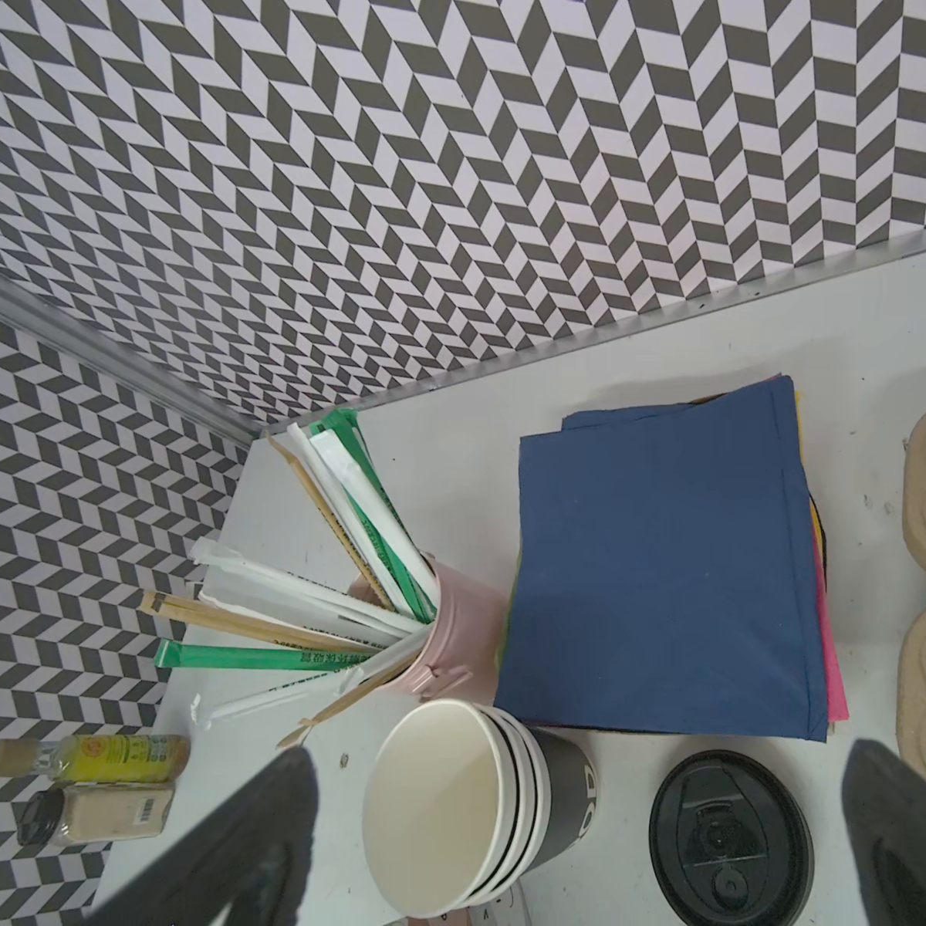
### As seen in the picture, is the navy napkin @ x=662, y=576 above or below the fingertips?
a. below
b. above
b. above

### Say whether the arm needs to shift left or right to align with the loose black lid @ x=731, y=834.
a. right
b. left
a. right

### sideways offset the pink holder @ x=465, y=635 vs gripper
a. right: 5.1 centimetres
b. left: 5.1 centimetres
b. left: 5.1 centimetres

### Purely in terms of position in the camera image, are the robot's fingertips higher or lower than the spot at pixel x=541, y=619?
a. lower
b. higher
a. lower

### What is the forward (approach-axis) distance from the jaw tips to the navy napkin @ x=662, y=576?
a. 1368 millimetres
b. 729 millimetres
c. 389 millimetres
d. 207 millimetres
d. 207 millimetres

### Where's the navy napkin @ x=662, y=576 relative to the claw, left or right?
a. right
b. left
a. right

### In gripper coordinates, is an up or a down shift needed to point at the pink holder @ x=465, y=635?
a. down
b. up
a. down

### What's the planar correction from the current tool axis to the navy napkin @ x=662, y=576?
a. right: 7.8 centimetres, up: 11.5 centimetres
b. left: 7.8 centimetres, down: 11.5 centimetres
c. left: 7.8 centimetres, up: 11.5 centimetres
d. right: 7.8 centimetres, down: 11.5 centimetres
d. right: 7.8 centimetres, down: 11.5 centimetres

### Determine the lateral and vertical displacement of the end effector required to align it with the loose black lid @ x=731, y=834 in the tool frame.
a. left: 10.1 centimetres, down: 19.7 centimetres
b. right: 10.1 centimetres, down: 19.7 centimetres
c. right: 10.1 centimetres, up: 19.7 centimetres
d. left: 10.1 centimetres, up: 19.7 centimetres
b. right: 10.1 centimetres, down: 19.7 centimetres

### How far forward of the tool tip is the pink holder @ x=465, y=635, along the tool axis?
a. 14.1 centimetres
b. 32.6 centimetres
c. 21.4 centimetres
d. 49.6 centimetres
c. 21.4 centimetres

